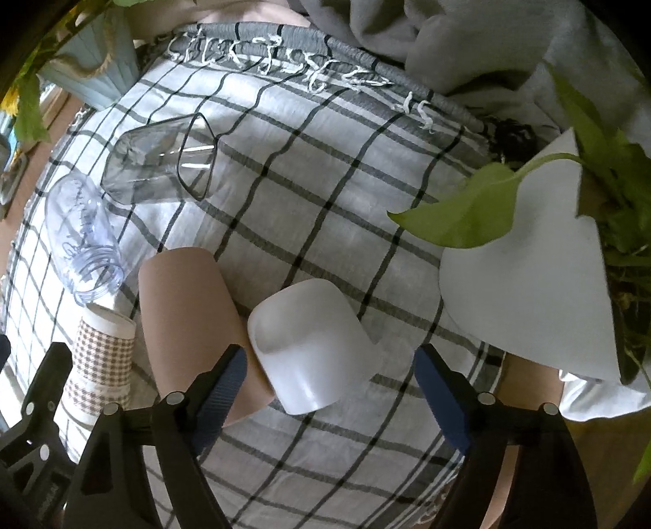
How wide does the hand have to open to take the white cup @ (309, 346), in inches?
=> 2.4 inches.
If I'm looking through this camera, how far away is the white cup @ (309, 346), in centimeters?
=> 12.5 centimeters.
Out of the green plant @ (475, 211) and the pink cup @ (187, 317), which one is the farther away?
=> The pink cup.
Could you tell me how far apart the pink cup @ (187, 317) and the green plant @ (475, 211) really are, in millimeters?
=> 146 millimeters.
